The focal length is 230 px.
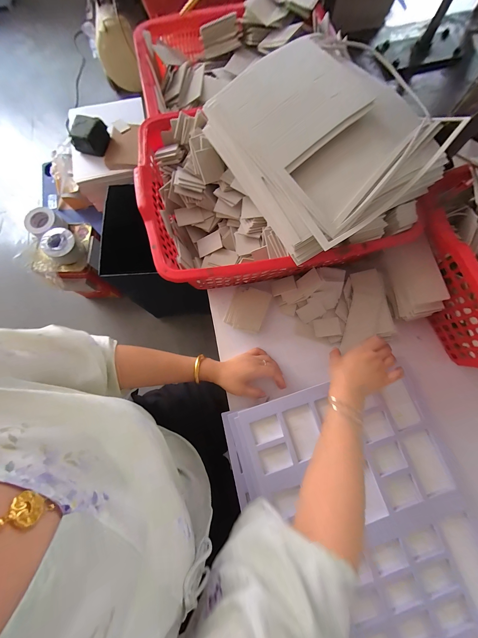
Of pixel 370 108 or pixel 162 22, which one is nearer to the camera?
pixel 370 108

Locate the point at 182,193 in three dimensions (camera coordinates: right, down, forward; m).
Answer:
(-0.109, -0.243, 0.449)

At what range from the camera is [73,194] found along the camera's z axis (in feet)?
3.857

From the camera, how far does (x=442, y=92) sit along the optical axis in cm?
59.7

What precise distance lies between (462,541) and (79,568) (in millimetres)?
620

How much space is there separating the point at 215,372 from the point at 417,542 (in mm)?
447

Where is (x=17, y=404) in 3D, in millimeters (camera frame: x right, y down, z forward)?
(-187, 72, 196)

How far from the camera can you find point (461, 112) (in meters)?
0.331

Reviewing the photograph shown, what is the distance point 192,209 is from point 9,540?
495 mm

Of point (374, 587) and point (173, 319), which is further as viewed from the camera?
point (173, 319)

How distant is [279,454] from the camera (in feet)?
1.393

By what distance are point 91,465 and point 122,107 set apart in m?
1.440

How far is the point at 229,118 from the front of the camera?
14.36 inches

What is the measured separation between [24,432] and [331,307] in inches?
19.83

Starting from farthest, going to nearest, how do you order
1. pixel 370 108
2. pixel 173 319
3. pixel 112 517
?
pixel 173 319
pixel 370 108
pixel 112 517

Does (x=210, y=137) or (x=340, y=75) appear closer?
(x=340, y=75)

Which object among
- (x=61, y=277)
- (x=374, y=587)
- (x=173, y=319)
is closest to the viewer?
(x=374, y=587)

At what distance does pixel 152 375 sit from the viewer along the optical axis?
432 millimetres

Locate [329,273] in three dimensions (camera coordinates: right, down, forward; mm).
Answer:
(191, -97, 492)

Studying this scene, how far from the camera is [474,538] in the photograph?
41.6 centimetres

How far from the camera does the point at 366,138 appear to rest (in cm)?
32.8

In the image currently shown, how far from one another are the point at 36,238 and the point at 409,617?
150.0 centimetres

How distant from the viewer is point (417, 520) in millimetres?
391
